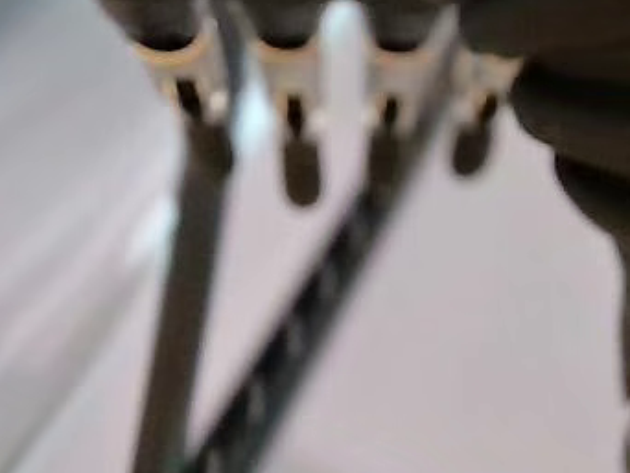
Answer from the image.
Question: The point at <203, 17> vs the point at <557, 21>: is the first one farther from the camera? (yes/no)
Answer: Yes

